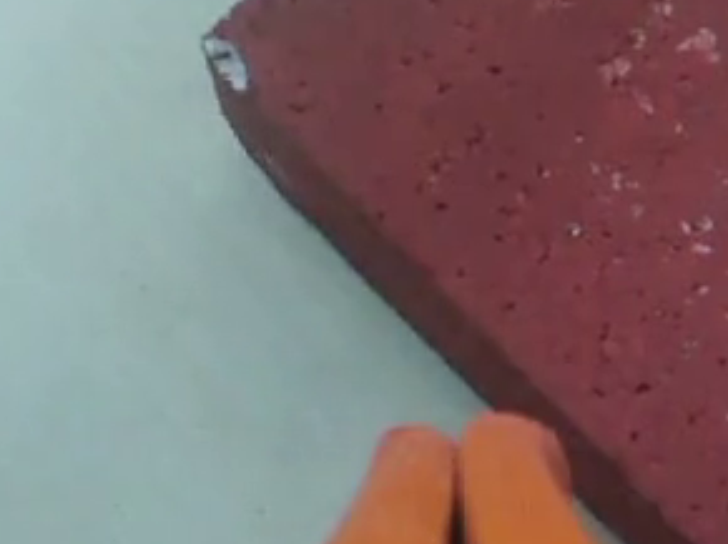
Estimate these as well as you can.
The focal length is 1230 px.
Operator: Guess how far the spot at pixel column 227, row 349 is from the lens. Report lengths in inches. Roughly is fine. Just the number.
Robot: 9
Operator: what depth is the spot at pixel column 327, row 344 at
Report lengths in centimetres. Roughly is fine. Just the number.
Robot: 23
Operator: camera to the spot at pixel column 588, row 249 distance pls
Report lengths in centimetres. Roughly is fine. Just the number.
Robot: 19
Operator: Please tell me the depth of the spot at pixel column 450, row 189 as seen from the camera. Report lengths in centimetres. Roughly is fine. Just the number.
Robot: 19
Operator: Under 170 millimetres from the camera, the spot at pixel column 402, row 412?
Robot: No.
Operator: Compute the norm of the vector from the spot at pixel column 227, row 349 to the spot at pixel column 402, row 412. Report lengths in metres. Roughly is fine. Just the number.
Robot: 0.03
